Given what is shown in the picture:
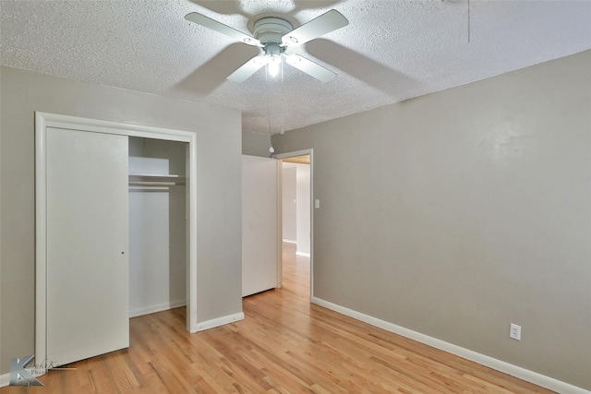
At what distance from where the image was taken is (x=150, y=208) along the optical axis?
392 cm

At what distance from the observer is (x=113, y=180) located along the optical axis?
286 cm

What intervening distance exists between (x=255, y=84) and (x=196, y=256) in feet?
6.20

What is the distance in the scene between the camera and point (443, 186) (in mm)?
2955

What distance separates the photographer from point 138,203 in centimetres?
383

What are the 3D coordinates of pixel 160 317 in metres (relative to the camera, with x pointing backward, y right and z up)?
(-3.72, -1.65, -1.48)

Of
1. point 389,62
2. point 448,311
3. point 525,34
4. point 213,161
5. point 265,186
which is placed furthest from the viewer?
point 265,186

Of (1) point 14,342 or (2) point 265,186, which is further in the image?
(2) point 265,186

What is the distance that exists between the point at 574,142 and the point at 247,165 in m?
3.57

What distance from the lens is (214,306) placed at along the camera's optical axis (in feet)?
11.3

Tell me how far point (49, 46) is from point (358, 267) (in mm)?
3487

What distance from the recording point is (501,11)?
1.70 metres

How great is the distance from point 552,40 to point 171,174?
157 inches

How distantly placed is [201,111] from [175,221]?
160 centimetres

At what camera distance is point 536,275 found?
2.39m

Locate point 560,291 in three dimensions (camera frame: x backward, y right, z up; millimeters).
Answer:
(-2289, 1988, -708)

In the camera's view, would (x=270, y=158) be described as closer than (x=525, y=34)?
No

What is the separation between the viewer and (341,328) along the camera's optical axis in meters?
3.42

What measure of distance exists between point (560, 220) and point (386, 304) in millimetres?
1800

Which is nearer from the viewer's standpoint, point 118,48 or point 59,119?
point 118,48

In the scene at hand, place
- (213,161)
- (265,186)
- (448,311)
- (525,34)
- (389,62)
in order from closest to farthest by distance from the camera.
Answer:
(525,34), (389,62), (448,311), (213,161), (265,186)

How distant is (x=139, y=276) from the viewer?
151 inches

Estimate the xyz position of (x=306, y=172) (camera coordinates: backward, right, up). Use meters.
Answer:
(-7.83, 0.27, 0.64)
